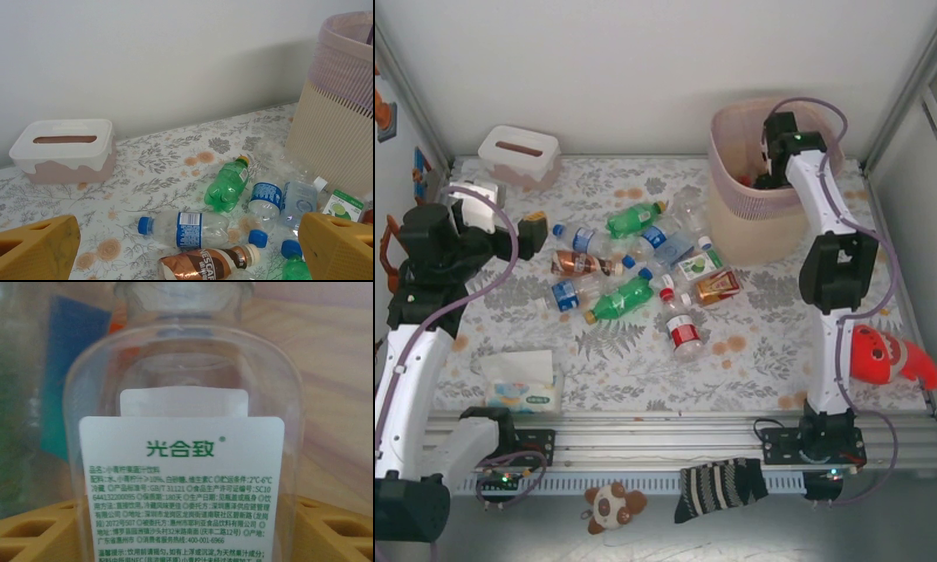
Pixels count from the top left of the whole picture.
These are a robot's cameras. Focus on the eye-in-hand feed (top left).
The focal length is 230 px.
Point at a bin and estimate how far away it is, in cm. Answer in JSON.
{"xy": [344, 116], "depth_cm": 39.8}
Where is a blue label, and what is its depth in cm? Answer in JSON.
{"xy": [186, 229], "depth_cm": 37.9}
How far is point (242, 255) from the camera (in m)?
0.364
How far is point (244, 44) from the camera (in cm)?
60.9
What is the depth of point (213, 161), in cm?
56.2
